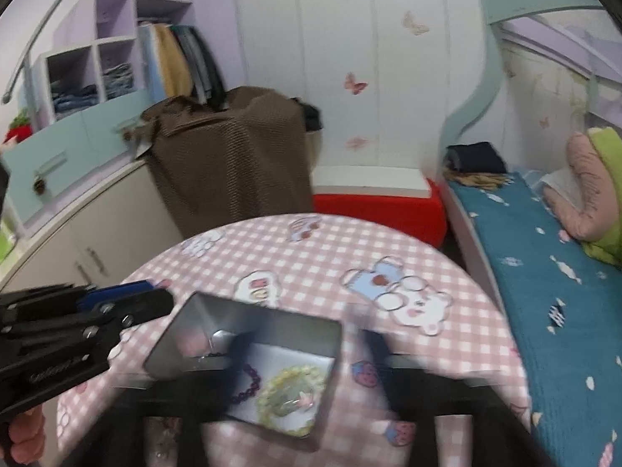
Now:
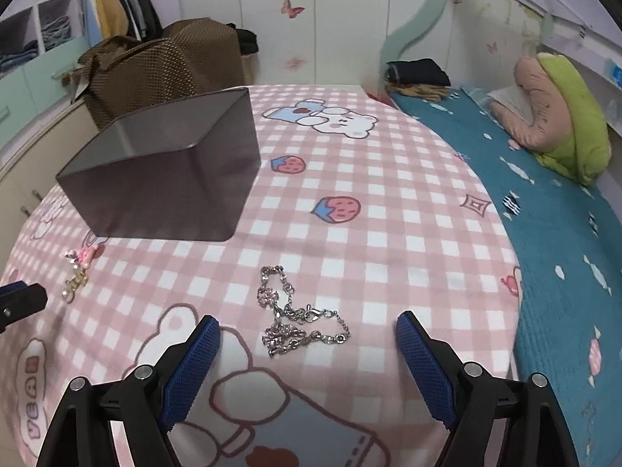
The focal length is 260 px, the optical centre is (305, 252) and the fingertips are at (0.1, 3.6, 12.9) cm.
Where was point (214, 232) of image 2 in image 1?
[303, 445]
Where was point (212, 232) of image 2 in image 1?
[302, 444]
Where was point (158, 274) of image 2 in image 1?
out of view
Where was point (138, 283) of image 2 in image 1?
out of view
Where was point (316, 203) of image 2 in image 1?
[387, 425]
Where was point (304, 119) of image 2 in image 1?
[383, 299]
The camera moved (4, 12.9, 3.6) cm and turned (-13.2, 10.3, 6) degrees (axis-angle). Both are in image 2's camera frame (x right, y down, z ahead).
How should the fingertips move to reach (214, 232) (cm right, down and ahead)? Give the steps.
Same point in image 1: (303, 445)
Lens distortion: too large to triangulate
Depth ≈ 15.5 cm
Right of the camera ≈ -5.7 cm
Down from the camera ≈ -1.2 cm
From the fingertips = (right, down, depth) − fingertips = (-5.7, -1.2, 15.5) − (0.1, 3.6, 12.9) = (-5.8, -4.8, 2.6) cm
Would the fingertips close on that exact spot? no
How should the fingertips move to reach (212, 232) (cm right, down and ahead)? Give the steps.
Same point in image 1: (302, 444)
Lens distortion: too large to triangulate
Depth ≈ 15.5 cm
Right of the camera ≈ -5.8 cm
Down from the camera ≈ -1.2 cm
From the fingertips = (right, down, depth) − fingertips = (-5.8, -1.2, 15.5) − (0.1, 3.6, 12.9) = (-5.9, -4.8, 2.6) cm
Would the fingertips close on that exact spot? no
